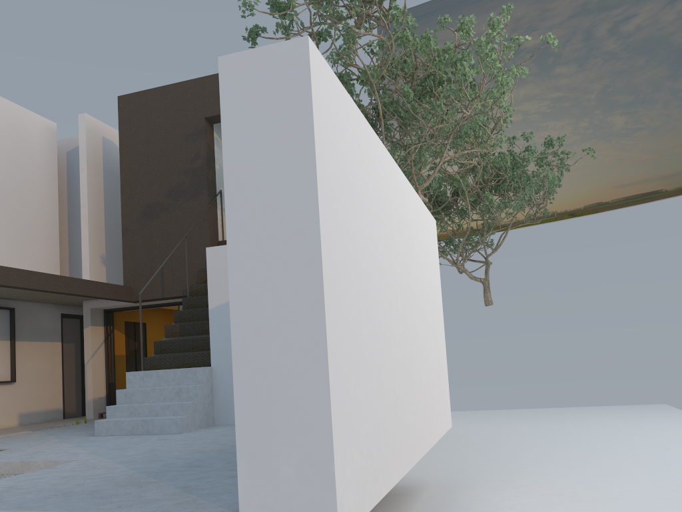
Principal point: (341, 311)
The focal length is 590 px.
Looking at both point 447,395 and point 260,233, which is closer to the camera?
point 260,233

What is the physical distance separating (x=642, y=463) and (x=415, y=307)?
4.09 metres

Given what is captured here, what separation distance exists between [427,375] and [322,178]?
9.55ft

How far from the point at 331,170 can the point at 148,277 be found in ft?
26.2

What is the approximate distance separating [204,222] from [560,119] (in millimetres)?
13707

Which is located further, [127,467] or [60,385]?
[60,385]

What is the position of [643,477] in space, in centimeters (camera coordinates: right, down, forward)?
(325, 179, 633)

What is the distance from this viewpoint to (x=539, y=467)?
23.8 feet

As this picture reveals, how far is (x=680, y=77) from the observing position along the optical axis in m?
16.6

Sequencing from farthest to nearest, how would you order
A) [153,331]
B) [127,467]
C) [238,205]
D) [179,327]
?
1. [153,331]
2. [179,327]
3. [127,467]
4. [238,205]

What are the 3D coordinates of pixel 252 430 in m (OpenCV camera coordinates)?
(-0.42, 0.56, 2.77)

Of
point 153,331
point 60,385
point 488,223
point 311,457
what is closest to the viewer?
point 311,457

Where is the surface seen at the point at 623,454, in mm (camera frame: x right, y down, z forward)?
(3717, 1879, 7749)

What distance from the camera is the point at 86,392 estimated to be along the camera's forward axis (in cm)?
1085

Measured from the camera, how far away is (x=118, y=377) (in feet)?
37.8

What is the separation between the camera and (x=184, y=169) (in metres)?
10.2

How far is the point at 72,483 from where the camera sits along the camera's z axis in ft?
12.8

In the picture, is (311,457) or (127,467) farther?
(127,467)

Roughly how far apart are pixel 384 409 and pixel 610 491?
3.47 m

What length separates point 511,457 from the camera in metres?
8.02

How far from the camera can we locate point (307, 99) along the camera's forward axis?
279 centimetres

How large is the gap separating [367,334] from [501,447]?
20.6ft

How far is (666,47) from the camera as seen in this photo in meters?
16.8
